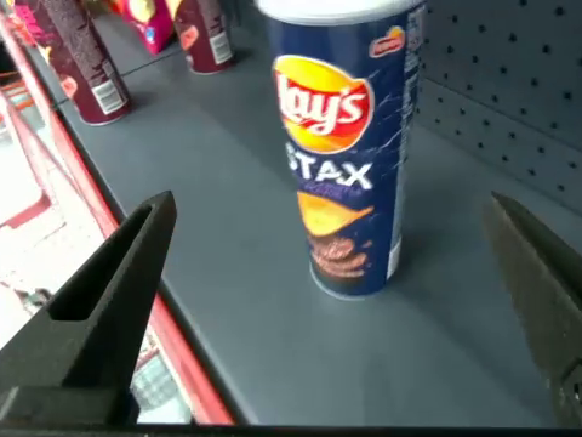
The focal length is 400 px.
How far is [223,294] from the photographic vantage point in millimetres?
305

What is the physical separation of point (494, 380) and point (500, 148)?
0.198 metres

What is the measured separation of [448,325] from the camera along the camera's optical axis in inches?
10.70

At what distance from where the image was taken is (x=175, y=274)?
1.054ft

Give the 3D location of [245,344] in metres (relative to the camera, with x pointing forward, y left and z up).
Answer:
(0.277, 0.030, -0.086)

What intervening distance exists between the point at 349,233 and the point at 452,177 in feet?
0.560

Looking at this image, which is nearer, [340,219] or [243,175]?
[340,219]

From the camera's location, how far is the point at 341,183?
20.7 centimetres

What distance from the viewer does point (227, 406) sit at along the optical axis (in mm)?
256

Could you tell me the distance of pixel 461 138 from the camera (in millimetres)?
376

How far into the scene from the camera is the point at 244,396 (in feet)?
0.836

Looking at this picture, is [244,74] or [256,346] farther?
[244,74]

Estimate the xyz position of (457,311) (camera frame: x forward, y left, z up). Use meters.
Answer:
(0.278, -0.116, -0.064)

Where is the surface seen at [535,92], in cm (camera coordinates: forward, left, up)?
(29.9, -18.3, 9.4)

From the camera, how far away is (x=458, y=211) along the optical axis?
33.4 centimetres

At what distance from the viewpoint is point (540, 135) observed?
1.021 ft

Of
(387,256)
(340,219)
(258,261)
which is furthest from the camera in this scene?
(258,261)

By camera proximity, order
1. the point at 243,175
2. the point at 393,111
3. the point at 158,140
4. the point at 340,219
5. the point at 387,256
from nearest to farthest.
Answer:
the point at 393,111 → the point at 340,219 → the point at 387,256 → the point at 243,175 → the point at 158,140

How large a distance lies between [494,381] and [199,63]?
473 millimetres

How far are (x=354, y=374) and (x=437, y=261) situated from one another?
108mm

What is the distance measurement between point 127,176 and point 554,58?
0.377 meters

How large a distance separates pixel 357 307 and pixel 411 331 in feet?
0.131
